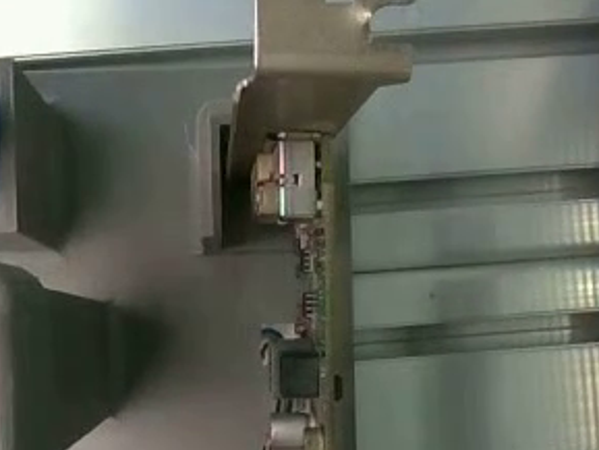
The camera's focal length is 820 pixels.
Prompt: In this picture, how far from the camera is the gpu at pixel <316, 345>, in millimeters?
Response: 151

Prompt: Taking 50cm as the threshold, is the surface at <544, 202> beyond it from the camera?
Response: no

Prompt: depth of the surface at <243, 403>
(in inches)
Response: 8.4

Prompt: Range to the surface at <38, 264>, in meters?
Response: 0.213

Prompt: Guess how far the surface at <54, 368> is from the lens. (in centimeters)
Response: 9.7

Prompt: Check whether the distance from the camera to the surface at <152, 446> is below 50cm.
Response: yes

